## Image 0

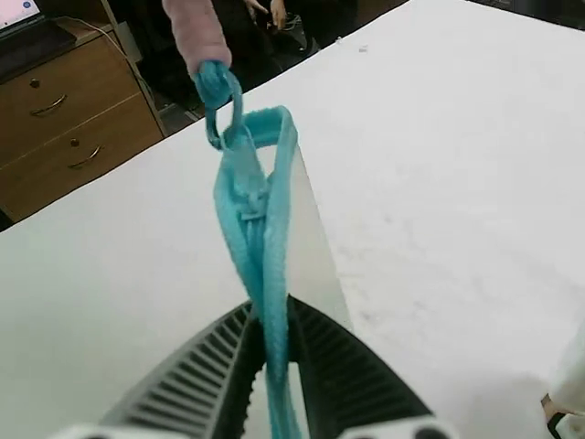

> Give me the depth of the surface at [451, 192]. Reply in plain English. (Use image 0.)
Along the camera's viewing axis, the surface at [451, 192] is 16.8 inches out.
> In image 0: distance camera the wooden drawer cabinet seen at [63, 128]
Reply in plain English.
The wooden drawer cabinet seen at [63, 128] sits 44.7 inches from the camera.
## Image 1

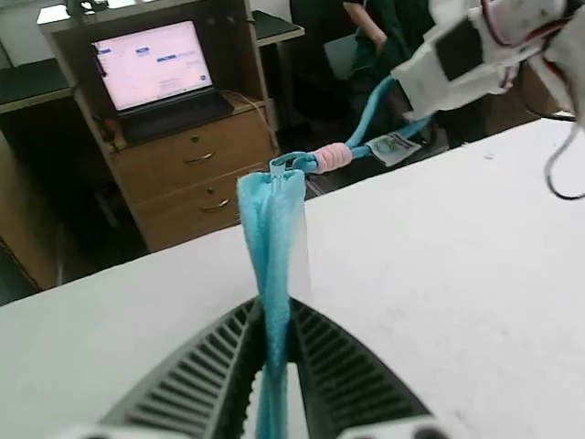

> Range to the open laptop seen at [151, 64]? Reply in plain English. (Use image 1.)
In camera coordinates, the open laptop seen at [151, 64] has a depth of 51.0 inches.
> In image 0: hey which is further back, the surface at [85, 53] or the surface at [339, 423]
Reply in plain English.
Out of the surface at [85, 53] and the surface at [339, 423], the one further from the camera is the surface at [85, 53].
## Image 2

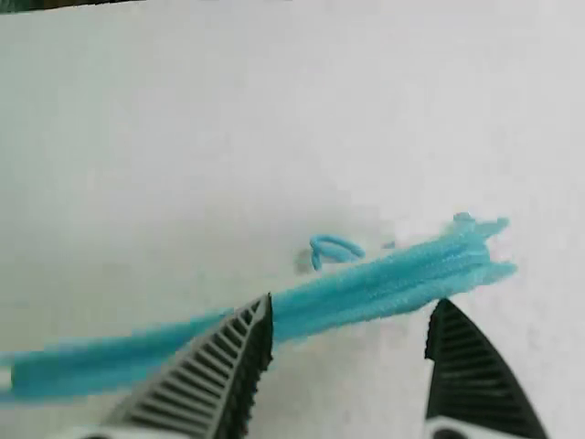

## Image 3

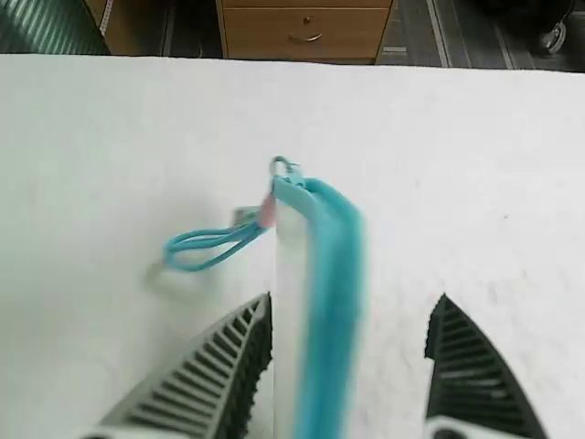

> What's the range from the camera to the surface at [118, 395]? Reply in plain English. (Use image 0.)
Seen from the camera, the surface at [118, 395] lies at a depth of 13.3 inches.
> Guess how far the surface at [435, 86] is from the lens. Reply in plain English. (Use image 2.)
The distance from the camera to the surface at [435, 86] is 13.8 inches.
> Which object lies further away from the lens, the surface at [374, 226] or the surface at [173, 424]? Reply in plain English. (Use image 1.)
Depth comparison of the surface at [374, 226] and the surface at [173, 424]: the farther is the surface at [374, 226].
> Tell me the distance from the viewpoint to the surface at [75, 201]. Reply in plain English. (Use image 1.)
Measured from the camera, the surface at [75, 201] is 69.6 inches away.
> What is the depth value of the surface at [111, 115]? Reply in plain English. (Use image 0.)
The estimated depth of the surface at [111, 115] from the camera is 47.9 inches.
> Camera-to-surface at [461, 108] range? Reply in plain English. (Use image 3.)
The range from the camera to the surface at [461, 108] is 17.3 inches.
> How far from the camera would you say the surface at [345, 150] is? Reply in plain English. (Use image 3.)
The surface at [345, 150] is at a depth of 16.1 inches.
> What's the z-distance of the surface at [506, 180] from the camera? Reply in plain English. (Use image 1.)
The camera is separated from the surface at [506, 180] by 24.7 inches.
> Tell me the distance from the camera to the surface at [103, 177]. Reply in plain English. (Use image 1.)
The surface at [103, 177] sits 70.4 inches from the camera.
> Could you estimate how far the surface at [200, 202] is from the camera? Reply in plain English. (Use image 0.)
As far as I can tell, the surface at [200, 202] is 18.6 inches from the camera.
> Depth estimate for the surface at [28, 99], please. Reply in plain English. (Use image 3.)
The estimated depth of the surface at [28, 99] from the camera is 16.3 inches.
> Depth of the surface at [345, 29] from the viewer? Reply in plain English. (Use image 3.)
Relative to the camera, the surface at [345, 29] sits at a depth of 48.9 inches.
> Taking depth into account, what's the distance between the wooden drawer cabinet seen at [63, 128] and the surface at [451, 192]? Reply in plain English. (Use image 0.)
The vector from the wooden drawer cabinet seen at [63, 128] to the surface at [451, 192] has a length of 42.7 inches.
